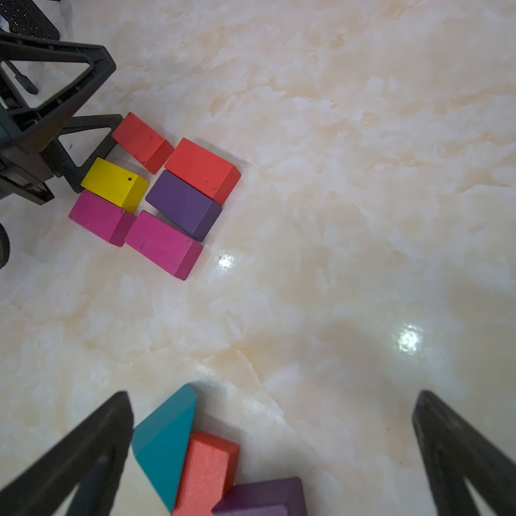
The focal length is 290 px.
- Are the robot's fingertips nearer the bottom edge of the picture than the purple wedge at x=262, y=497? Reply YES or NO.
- NO
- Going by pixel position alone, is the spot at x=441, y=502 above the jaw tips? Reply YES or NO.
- NO
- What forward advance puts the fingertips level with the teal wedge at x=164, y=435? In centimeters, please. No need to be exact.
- 4 cm
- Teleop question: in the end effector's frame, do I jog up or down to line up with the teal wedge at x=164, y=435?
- Down
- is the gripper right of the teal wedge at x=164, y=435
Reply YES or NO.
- YES
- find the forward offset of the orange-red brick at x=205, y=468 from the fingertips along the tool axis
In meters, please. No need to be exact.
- 0.03 m
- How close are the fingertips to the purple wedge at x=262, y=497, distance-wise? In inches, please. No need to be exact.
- 3 in
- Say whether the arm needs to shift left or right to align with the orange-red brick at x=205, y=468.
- Left
